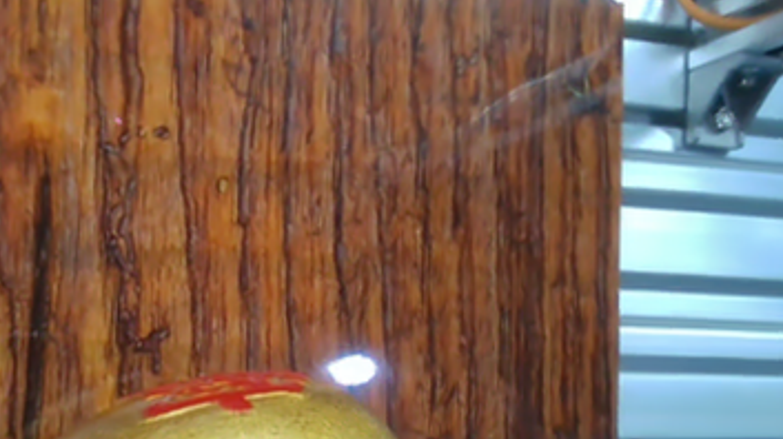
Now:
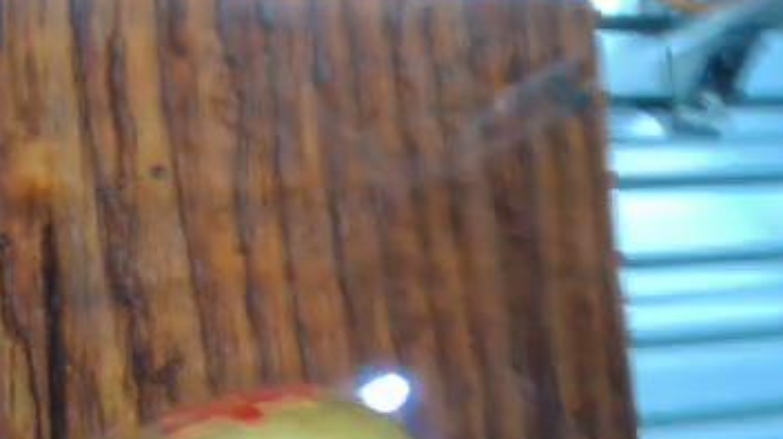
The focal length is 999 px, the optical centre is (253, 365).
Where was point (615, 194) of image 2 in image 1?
[620, 206]
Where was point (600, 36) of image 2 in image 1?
[623, 43]
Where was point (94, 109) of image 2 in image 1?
[103, 61]
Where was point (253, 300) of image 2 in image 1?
[247, 276]
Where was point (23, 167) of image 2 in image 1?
[24, 112]
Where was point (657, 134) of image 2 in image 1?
[668, 149]
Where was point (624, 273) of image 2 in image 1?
[621, 289]
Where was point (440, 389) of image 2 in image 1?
[425, 388]
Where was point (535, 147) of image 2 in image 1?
[545, 147]
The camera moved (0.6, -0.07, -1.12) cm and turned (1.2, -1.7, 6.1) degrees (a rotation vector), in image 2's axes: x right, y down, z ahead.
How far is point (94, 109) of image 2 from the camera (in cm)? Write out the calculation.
Match in image 1: (103, 61)
Lens distortion: small
With the camera's turn undone = (103, 61) rotated by (-1.2, 1.7, -6.1) degrees = (104, 101)
Shift in x = 104 − 94 = 10 px
Pixels from centre = 104 − 253 = -149 px
Depth = (focal length × move right − pixels from centre × move ahead) / shift = (999 × 0.6 − (-149) × (-1.12)) / 10 = (599.4 − 166.88) / 10 = 432.52 / 10 = 43.3 cm
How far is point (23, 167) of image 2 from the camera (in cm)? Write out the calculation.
Match in image 1: (24, 112)
Lens distortion: small
With the camera's turn undone = (24, 112) rotated by (-1.2, 1.7, -6.1) degrees = (32, 160)
Shift in x = 32 − 23 = 9 px, too small to triangulate
Estimated depth ≈ 41.8 cm
